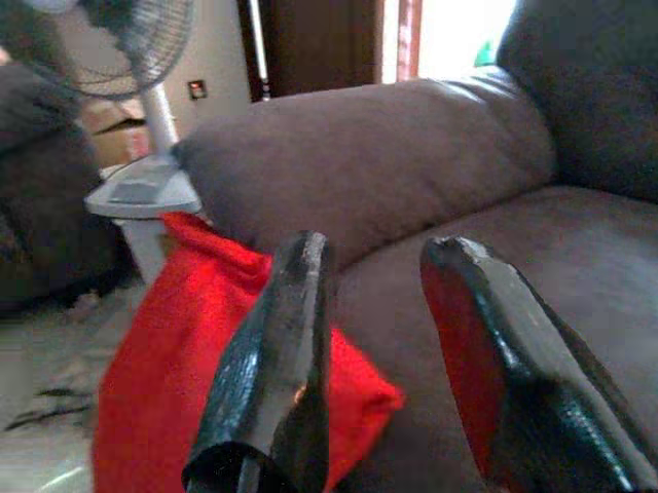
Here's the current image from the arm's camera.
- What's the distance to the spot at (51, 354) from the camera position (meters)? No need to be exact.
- Roughly 0.95 m from the viewpoint.
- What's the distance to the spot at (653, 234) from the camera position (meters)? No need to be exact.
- Roughly 0.46 m from the viewpoint.
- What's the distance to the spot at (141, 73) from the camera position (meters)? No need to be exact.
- Roughly 0.67 m from the viewpoint.
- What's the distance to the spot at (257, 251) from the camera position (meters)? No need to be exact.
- Roughly 0.43 m from the viewpoint.
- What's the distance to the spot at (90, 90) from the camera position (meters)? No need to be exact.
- Roughly 0.69 m from the viewpoint.
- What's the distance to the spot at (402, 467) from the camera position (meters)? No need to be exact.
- Roughly 0.32 m from the viewpoint.
